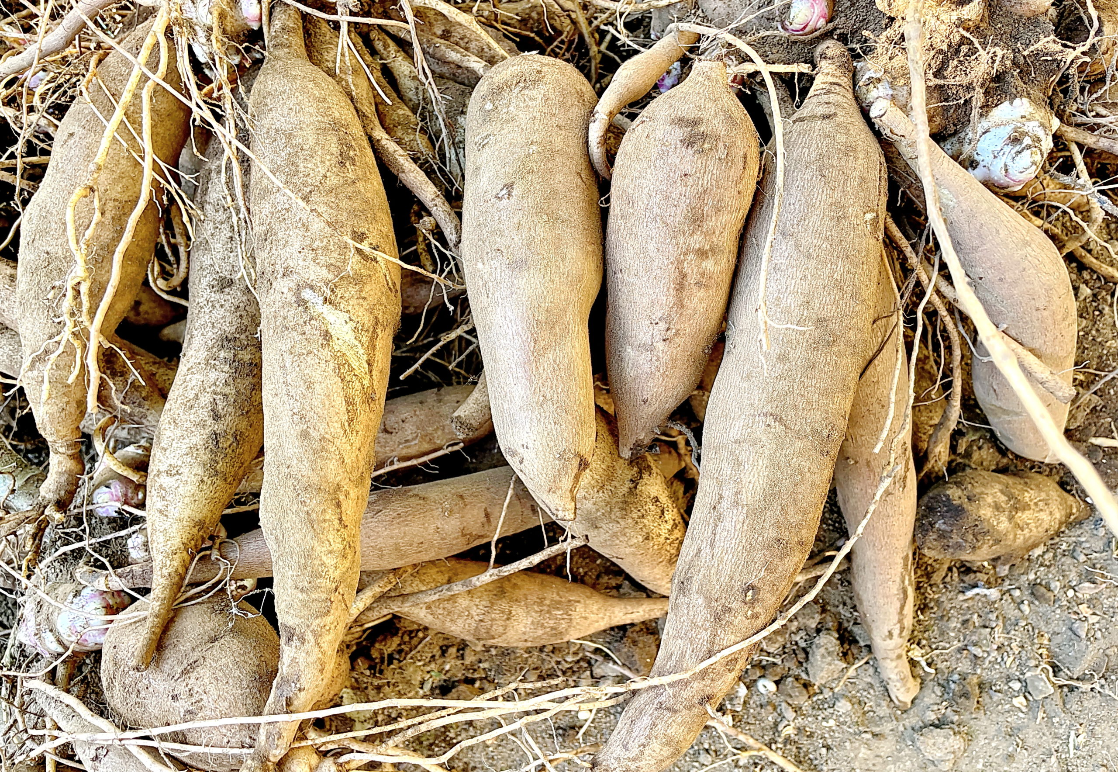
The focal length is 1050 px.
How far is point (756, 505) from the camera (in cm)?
31.9
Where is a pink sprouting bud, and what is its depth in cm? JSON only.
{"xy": [68, 619], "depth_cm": 37.0}
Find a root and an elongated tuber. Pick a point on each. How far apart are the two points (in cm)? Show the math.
Root: pixel (132, 217), depth ≈ 33.0 cm
Elongated tuber: pixel (318, 352), depth ≈ 32.3 cm
Gap across the image ≈ 7.4 cm
Depth gap = 33.0 - 32.3 = 0.7 cm
Total distance = √(gap across the image² + depth gap²) = √(7.4² + 0.7²) = 7.4 cm
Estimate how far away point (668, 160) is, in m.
0.320
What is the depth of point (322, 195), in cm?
33.5
